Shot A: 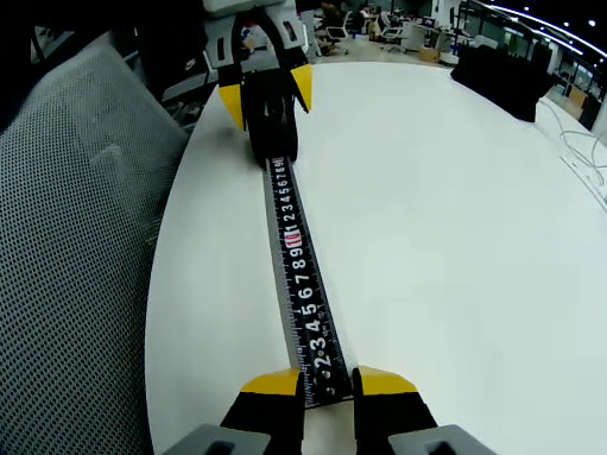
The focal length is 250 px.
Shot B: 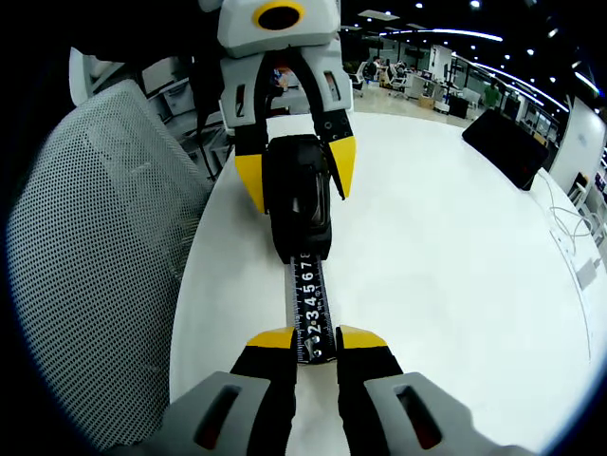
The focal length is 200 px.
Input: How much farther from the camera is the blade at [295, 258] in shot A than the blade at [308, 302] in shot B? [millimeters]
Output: 32 mm.
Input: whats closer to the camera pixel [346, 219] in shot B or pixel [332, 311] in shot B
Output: Pixel [332, 311] in shot B.
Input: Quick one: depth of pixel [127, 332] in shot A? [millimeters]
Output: 150 mm.
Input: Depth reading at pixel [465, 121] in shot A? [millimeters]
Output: 299 mm.
